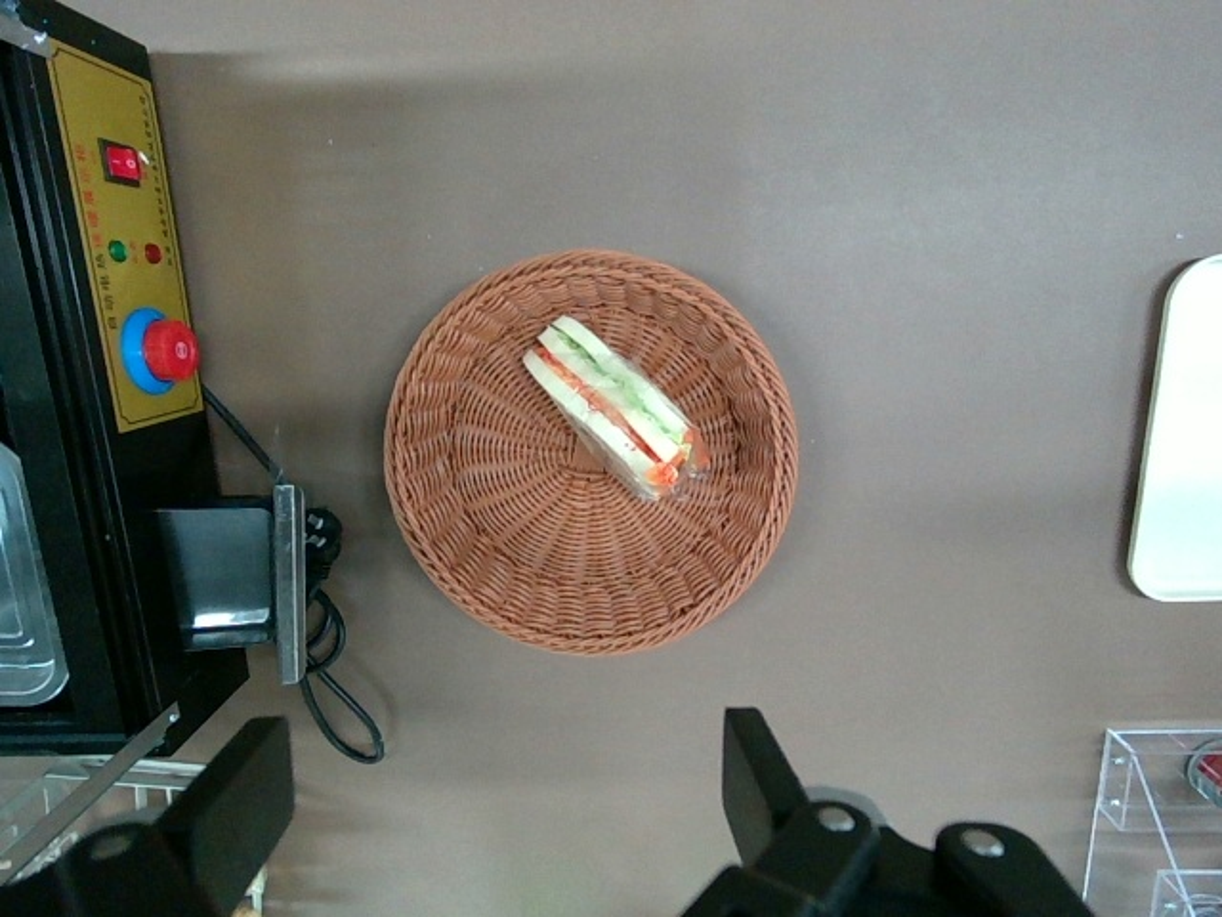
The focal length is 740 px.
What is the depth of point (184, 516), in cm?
51.8
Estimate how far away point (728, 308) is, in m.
0.497
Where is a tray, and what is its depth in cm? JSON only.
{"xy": [1184, 440], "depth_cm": 56.5}
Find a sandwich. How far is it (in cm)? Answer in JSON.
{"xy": [615, 405], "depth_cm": 46.9}
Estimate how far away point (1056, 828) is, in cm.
64.9
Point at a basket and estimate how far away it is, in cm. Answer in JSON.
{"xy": [480, 537], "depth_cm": 58.3}
